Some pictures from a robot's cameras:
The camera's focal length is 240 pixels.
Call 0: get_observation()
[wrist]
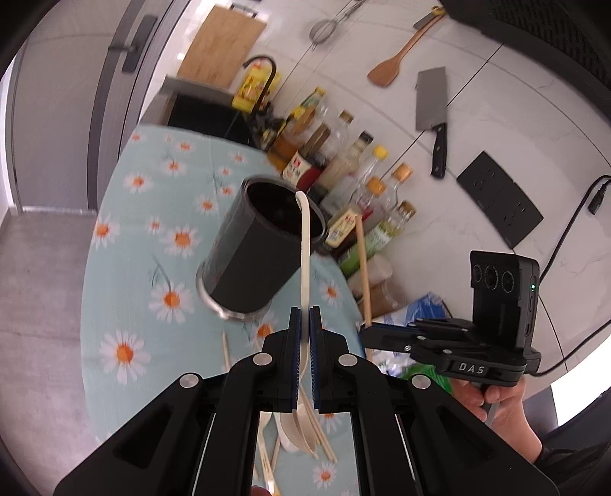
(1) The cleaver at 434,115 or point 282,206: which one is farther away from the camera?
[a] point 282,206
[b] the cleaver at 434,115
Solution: [b]
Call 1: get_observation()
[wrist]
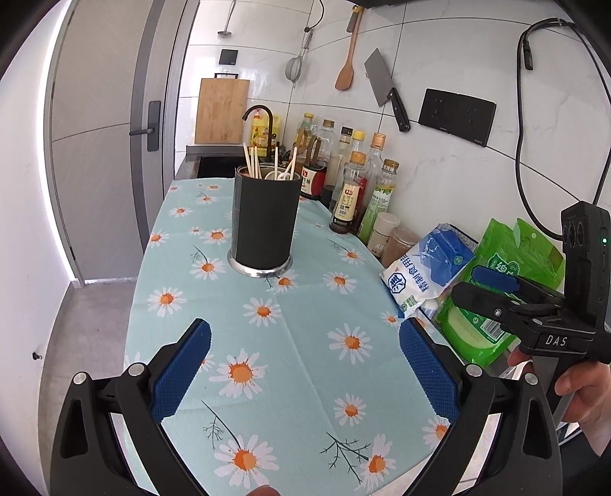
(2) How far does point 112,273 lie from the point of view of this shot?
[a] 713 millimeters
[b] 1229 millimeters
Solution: [b]
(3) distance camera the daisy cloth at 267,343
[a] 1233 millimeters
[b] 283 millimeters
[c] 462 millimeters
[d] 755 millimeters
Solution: [b]
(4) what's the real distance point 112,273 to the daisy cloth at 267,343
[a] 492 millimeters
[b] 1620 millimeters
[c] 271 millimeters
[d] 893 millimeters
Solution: [b]
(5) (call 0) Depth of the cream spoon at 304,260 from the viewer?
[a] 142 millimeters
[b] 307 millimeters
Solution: [a]
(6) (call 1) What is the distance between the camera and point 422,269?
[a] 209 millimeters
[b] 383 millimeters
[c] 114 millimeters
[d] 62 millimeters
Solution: [b]
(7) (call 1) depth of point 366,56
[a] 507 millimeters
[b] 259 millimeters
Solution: [a]
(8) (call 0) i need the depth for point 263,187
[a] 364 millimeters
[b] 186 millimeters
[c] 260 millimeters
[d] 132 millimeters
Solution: [c]
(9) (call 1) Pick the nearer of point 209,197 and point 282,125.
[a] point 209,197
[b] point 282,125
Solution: [a]
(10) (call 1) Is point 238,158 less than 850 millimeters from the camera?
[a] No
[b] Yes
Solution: [a]
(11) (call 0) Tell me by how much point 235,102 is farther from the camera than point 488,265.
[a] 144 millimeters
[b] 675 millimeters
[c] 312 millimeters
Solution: [b]
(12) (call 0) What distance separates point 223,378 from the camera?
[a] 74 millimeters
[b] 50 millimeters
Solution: [a]
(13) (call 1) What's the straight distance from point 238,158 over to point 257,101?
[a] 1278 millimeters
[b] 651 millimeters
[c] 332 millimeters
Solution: [c]
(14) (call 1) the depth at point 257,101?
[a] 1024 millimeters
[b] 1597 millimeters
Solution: [a]
